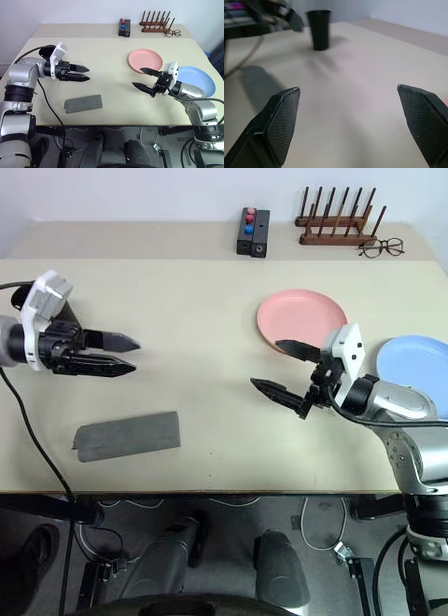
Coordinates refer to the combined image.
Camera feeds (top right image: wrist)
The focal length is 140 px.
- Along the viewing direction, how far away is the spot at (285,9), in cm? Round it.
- Roughly 30 cm.
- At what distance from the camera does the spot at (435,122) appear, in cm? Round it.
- Roughly 6 cm.
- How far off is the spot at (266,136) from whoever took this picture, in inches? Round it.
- Roughly 2 in.
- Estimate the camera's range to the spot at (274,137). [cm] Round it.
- Roughly 6 cm.
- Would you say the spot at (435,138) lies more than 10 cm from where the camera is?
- No.
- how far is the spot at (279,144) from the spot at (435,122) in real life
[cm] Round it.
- Roughly 7 cm.
